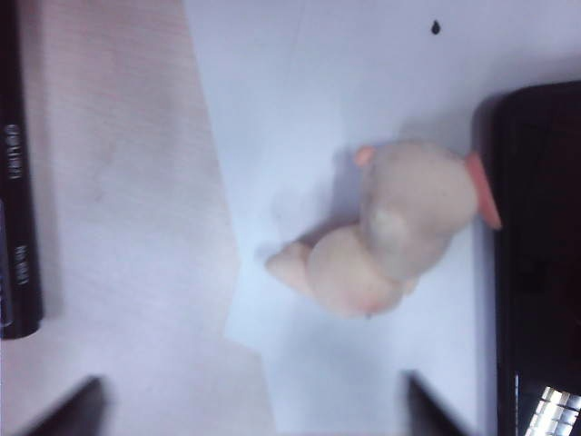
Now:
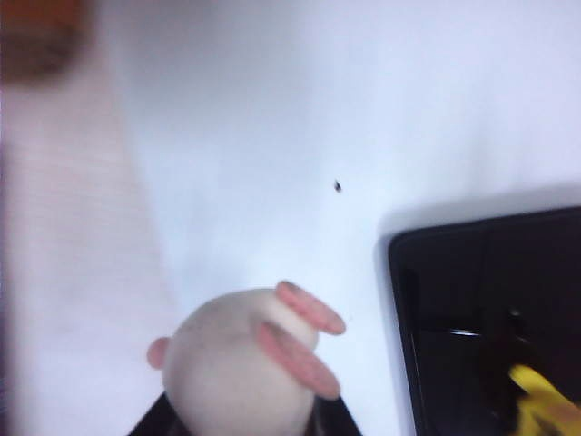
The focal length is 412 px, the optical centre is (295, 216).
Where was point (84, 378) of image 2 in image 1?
[114, 255]
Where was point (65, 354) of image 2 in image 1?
[93, 228]
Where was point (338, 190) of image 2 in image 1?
[435, 33]
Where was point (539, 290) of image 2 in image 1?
out of view
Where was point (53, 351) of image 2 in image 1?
[79, 224]
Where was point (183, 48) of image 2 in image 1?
out of view
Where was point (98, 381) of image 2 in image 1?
[129, 259]
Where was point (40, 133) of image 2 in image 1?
out of view
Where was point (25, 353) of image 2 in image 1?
[50, 225]
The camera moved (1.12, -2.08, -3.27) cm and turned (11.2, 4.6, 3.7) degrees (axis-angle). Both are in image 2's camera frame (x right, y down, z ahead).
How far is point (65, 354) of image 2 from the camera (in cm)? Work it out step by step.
In image 1: (93, 228)
Lens distortion: small
With the camera's turn undone = (93, 228) rotated by (-11.2, -4.6, -3.7) degrees = (47, 328)
Shift in y = 328 - 354 = -26 px
Pixels from centre = 328 - 216 = 112 px
Depth = (focal length * move down - pixels from centre * move ahead) / shift = (412 * (-2.08) - 112 * (-3.27)) / (-26) = (-856.96 - (-366.24)) / (-26) = -490.72 / (-26) = 18.9 cm
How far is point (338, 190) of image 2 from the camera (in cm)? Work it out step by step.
In image 1: (435, 33)
Lens distortion: small
With the camera's turn undone = (435, 33) rotated by (-11.2, -4.6, -3.7) degrees = (383, 119)
Shift in y = 119 - 190 = -71 px
Pixels from centre = 119 - 216 = -97 px
Depth = (focal length * move down - pixels from centre * move ahead) / shift = (412 * (-2.08) - (-97) * (-3.27)) / (-71) = (-856.96 - 317.19) / (-71) = -1174.15 / (-71) = 16.5 cm
